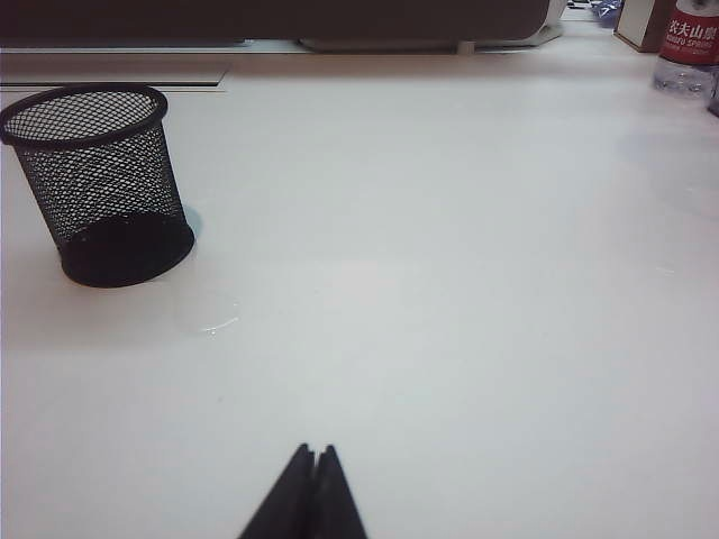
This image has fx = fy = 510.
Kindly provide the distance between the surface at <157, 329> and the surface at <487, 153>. 33 cm
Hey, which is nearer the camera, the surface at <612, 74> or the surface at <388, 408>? The surface at <388, 408>
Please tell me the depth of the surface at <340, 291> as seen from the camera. 31 cm
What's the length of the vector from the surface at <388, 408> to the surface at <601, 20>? 89 cm
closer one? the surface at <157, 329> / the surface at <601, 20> The surface at <157, 329>
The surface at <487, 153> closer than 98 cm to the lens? Yes
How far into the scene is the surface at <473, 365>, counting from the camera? 27 cm
